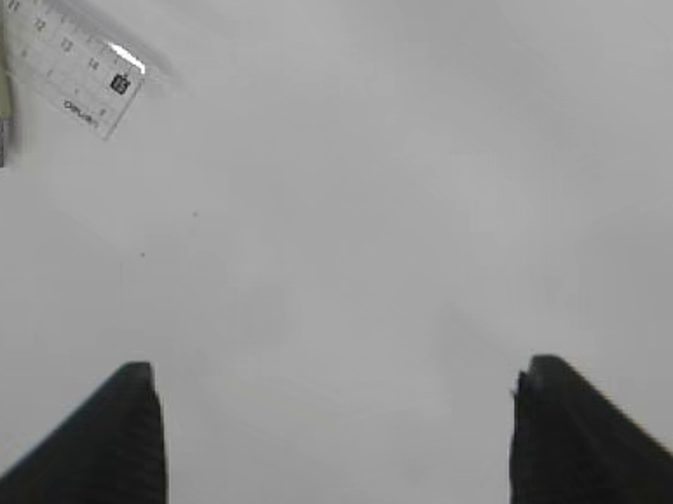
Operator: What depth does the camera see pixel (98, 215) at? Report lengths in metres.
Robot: 0.291 metres
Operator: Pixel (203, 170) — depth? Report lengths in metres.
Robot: 0.284 metres
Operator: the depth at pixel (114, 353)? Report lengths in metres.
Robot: 0.306 metres
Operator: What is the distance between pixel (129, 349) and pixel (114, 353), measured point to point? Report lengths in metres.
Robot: 0.006 metres
